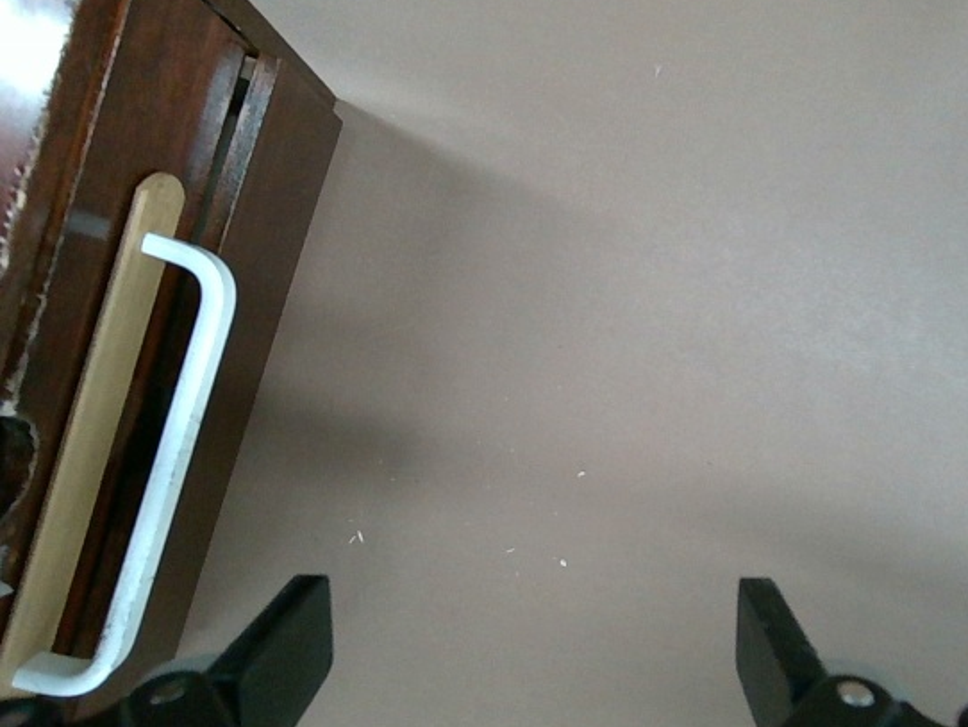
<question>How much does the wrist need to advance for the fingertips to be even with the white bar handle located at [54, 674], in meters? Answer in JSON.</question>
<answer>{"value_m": 0.072}</answer>
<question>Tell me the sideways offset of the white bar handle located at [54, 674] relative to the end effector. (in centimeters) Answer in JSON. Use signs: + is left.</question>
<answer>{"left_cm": 17.3}</answer>
